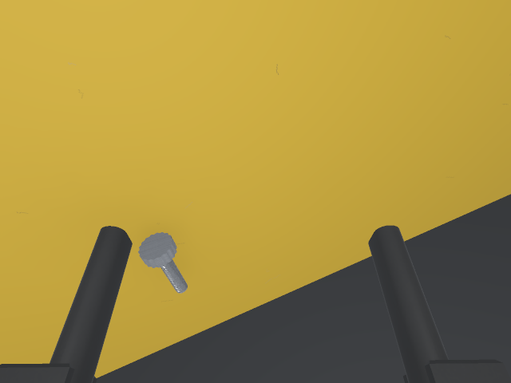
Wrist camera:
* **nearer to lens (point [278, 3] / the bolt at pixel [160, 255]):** Point [278, 3].
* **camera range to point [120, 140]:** 10.1 cm.
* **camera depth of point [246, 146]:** 11.7 cm.
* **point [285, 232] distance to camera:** 15.5 cm.
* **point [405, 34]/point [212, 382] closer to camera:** Point [405, 34].
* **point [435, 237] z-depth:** 49.2 cm.
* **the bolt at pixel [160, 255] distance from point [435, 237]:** 50.0 cm.
